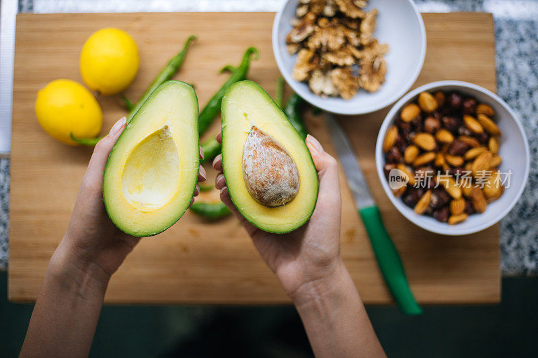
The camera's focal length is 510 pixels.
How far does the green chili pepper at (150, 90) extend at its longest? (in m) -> 0.151 m.
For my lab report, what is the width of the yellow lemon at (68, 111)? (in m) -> 0.053 m.
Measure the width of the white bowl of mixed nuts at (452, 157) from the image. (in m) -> 0.142 m.
